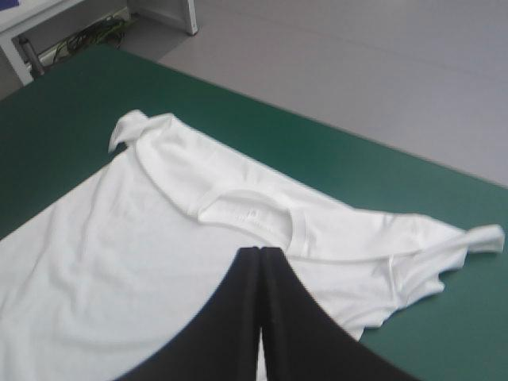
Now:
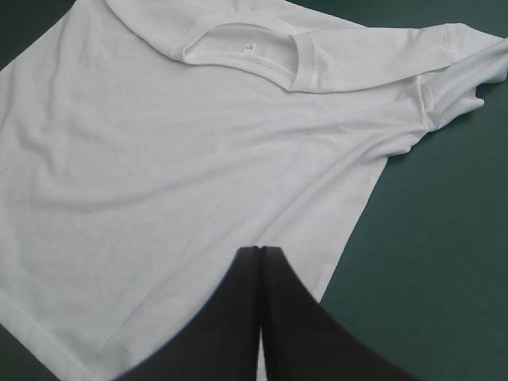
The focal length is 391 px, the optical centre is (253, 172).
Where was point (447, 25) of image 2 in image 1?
[414, 216]
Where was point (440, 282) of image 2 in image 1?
out of view
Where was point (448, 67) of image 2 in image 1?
[414, 254]
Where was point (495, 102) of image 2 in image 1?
[454, 287]
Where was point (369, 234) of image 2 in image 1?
out of view
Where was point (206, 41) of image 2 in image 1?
[218, 203]
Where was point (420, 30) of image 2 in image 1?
[392, 218]
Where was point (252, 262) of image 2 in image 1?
on the gripper
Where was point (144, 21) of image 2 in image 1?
[169, 180]
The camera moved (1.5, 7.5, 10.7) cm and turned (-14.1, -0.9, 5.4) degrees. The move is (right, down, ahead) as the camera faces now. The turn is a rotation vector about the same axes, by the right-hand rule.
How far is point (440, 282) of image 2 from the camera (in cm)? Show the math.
In image 1: out of view, so can't triangulate
Estimated depth ≈ 37.2 cm
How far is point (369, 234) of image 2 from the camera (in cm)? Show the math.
In image 1: out of view, so can't triangulate
Estimated depth ≈ 40.0 cm
